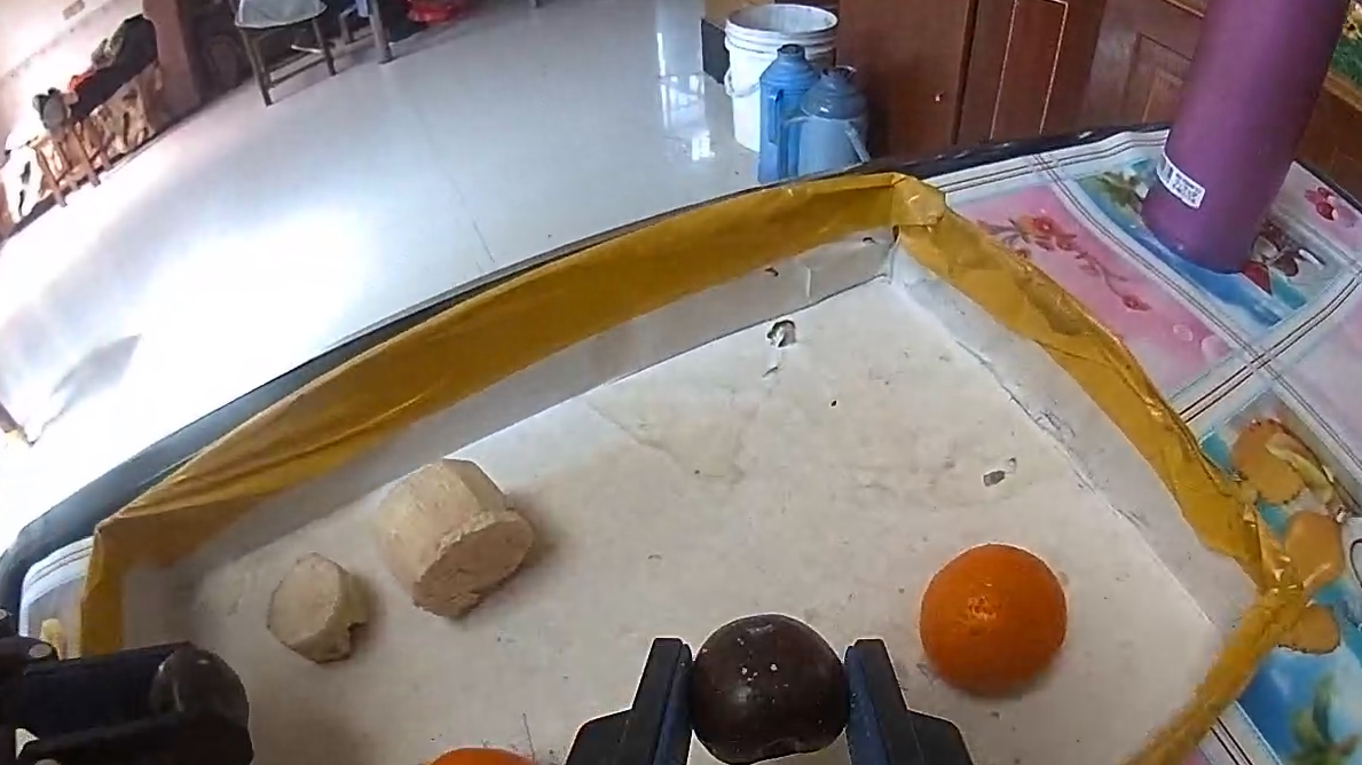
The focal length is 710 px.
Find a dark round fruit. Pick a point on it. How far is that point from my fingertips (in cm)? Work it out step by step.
Where the fingertips would meet: pixel (765, 671), depth ~ 12.9 cm
Dark round fruit: pixel (768, 692), depth ~ 10.9 cm
Ahead = object depth - fingertip depth = 10.9 - 12.9 = -2.0 cm
Right of the fingertips ~ 0.0 cm
Down from the fingertips ~ -0.2 cm
Distance = sqrt(ahead**2 + right**2 + down**2) = sqrt((-2.0)**2 + 0.0**2 + (-0.2)**2) = 2.0 cm
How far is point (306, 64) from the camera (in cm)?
256.0
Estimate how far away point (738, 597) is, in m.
0.183
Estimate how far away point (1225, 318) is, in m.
0.259
